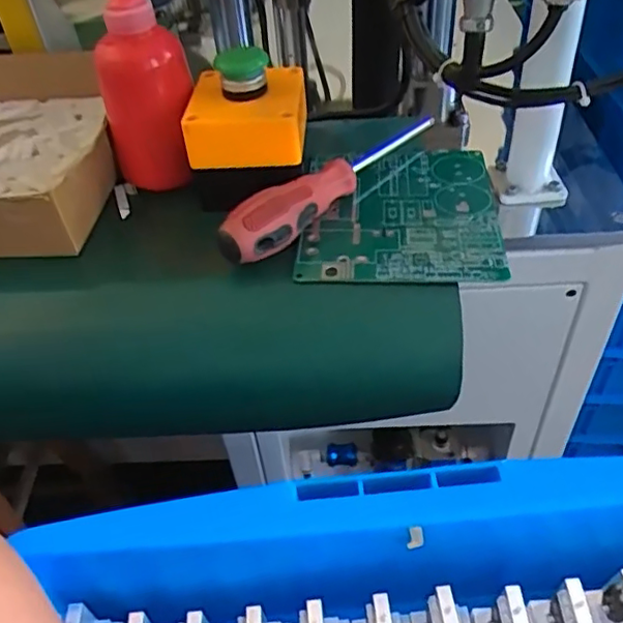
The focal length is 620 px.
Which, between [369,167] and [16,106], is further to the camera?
[16,106]

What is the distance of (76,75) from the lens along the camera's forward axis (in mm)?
536

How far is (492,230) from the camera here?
1.232 ft

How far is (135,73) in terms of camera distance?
37.5 centimetres

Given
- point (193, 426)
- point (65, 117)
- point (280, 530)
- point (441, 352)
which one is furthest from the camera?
point (65, 117)

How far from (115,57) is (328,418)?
0.261 meters

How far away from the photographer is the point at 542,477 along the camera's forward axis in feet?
1.039

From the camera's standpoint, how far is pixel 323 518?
31.2 centimetres

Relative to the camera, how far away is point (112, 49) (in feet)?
1.277

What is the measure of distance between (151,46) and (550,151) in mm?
365

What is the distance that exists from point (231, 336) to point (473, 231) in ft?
0.524

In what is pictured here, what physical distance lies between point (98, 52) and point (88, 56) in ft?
0.434

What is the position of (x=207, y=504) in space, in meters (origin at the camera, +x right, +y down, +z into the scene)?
(-0.055, 0.101, 0.322)

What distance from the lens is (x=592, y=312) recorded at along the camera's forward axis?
59.5cm

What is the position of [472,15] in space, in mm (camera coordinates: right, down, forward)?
(83, -153, 317)

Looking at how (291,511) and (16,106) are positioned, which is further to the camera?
(16,106)

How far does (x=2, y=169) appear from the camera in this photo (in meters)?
0.454

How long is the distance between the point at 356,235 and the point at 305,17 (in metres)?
1.011

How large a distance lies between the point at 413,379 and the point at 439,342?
0.027 metres

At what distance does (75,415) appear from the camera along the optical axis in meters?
0.390

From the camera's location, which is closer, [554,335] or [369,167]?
[369,167]

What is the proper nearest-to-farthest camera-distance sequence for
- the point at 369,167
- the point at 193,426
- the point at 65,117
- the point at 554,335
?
the point at 193,426 → the point at 369,167 → the point at 65,117 → the point at 554,335

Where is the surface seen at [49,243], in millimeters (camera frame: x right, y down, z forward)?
(-161, -42, 377)
